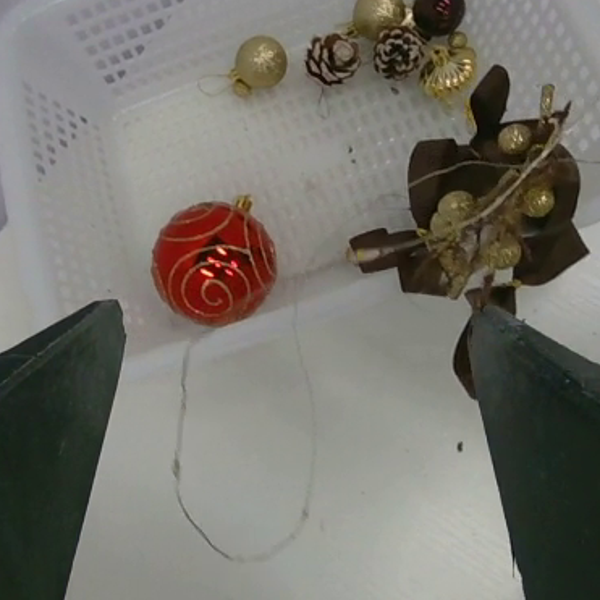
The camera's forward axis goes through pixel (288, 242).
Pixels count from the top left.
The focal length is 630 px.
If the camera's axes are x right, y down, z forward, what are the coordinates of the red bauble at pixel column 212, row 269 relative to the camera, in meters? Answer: [-0.044, 0.016, 0.367]
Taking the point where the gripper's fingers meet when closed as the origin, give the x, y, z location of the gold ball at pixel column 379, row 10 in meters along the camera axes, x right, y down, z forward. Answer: [0.064, -0.184, 0.300]
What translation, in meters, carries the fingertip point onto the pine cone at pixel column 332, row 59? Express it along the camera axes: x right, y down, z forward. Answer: [0.030, -0.148, 0.294]
